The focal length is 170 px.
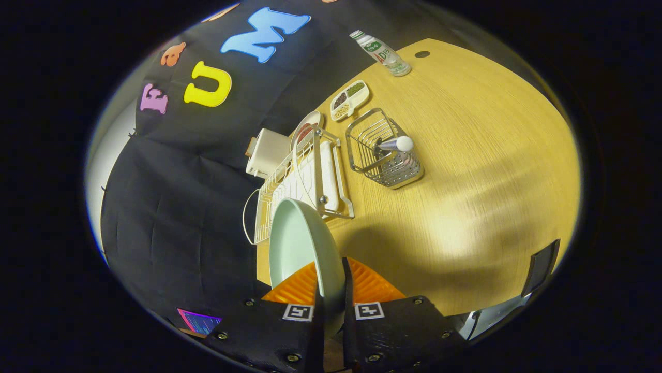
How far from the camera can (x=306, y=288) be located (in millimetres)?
92

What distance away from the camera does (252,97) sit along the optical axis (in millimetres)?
600

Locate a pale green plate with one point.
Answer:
(297, 243)

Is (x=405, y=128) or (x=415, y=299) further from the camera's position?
(x=405, y=128)

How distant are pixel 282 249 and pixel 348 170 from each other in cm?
24.6

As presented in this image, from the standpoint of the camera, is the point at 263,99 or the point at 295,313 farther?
the point at 263,99

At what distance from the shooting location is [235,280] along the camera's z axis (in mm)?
821

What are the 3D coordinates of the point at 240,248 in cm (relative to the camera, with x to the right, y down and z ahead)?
(-62.6, 41.6, 92.2)

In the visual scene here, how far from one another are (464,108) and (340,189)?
32.0cm

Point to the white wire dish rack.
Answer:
(305, 181)

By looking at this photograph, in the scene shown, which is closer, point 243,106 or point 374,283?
point 374,283

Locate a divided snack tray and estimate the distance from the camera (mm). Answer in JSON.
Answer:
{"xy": [351, 99], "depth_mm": 443}

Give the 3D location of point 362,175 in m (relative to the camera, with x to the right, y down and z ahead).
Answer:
(0.055, -0.043, 0.352)

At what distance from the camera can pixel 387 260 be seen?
0.255 meters

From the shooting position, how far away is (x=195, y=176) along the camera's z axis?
31.97 inches

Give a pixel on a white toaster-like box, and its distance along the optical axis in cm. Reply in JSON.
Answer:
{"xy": [266, 153], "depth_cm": 59.6}

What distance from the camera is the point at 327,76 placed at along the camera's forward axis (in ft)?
1.875

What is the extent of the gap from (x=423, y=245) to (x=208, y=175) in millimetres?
1197

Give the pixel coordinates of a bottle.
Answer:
(382, 53)

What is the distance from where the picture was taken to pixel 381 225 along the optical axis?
285mm

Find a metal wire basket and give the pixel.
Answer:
(386,149)

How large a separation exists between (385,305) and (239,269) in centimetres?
115.6

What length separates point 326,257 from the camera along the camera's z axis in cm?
10.5
